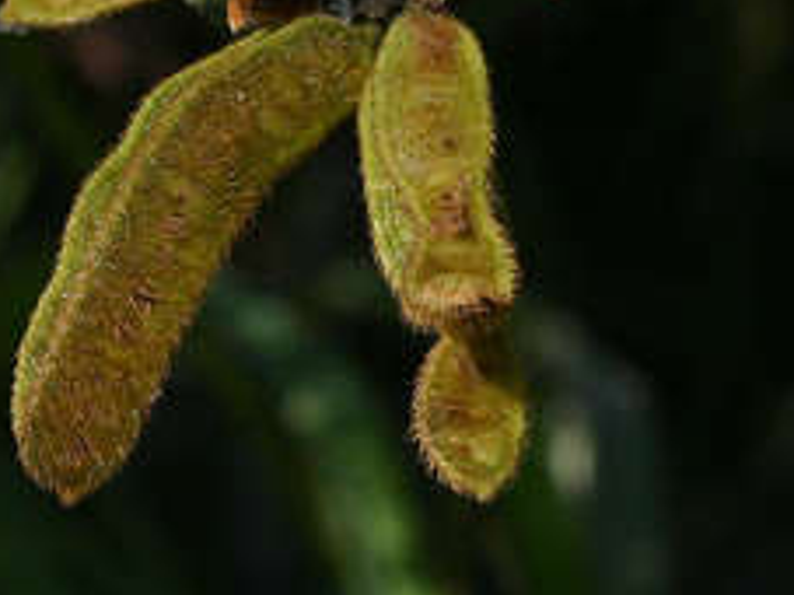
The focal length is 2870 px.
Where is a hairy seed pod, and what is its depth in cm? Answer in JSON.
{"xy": [166, 239], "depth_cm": 17.0}
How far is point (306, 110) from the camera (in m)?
0.173
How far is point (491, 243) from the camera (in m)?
0.165
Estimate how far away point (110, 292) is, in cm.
17.0
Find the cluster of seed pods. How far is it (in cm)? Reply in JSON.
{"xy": [274, 127], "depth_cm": 17.2}
